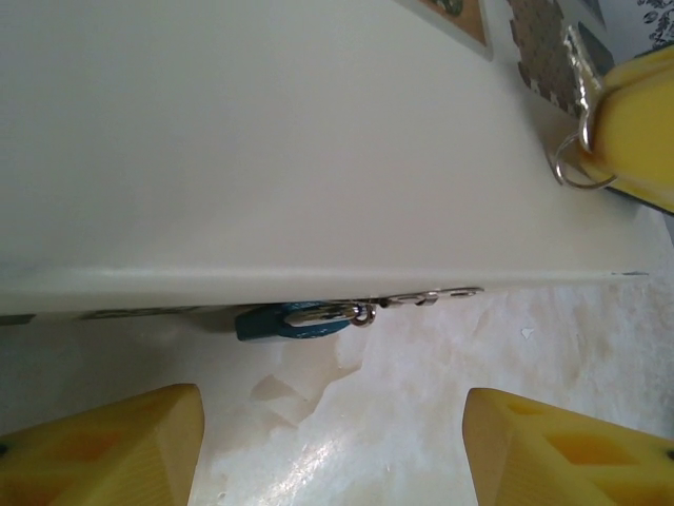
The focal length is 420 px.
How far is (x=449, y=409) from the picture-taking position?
0.185 m

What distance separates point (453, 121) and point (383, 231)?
0.029 metres

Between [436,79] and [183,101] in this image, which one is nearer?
[183,101]

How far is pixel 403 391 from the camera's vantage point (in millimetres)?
170

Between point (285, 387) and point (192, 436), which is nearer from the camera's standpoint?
point (192, 436)

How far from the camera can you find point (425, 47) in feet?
0.233

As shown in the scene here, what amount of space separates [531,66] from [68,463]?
4.84 inches

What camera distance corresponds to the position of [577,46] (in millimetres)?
84

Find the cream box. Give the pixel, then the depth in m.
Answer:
[274, 157], 0.047 m

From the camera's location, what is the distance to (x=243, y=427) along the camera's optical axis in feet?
0.407

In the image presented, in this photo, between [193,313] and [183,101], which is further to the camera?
[193,313]

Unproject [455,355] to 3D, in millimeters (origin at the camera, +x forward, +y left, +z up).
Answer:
(196, -60, -47)

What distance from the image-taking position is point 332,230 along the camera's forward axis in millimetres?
51

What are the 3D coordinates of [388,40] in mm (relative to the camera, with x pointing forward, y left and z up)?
(65, -9, 34)

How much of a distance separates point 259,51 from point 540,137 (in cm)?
7.4

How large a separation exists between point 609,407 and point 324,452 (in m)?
0.262

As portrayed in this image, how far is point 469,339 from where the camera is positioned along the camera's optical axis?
0.675ft

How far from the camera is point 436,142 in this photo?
6.7 cm

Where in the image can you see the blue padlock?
(276, 322)
